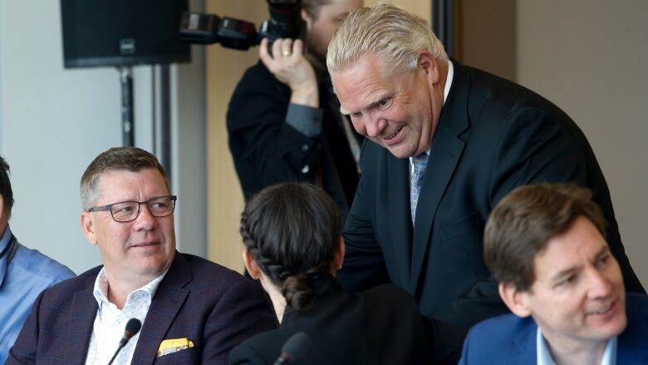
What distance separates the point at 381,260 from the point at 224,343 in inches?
24.6

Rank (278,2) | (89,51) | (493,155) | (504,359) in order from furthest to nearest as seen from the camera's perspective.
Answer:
(89,51), (278,2), (493,155), (504,359)

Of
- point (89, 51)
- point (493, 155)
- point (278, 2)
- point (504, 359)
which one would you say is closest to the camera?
point (504, 359)

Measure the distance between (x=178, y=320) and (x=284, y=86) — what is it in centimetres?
274

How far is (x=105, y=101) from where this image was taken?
10.5 m

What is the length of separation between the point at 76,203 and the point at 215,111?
0.88 meters

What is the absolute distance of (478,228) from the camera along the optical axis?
452 centimetres

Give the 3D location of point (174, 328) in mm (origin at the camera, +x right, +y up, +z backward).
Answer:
(-341, -331, -4840)

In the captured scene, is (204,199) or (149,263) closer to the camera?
(149,263)

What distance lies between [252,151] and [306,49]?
0.59 metres

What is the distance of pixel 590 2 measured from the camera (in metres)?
8.20

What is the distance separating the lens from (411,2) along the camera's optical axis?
8.16 m

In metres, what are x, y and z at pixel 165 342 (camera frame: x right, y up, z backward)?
(-0.36, -0.36, -4.79)

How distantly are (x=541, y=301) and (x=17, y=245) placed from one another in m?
2.77

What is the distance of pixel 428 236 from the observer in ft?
15.2

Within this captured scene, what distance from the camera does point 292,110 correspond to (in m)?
7.18

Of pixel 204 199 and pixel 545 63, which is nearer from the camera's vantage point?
pixel 545 63

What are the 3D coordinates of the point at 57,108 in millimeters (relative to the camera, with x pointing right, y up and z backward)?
(-1301, 361, -10383)

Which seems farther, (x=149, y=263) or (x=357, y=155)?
(x=357, y=155)

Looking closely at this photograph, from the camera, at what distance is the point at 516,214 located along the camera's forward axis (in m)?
3.47

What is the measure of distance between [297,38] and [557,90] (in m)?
1.20

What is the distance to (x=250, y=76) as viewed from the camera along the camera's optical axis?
753 centimetres

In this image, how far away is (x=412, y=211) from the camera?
4836 mm
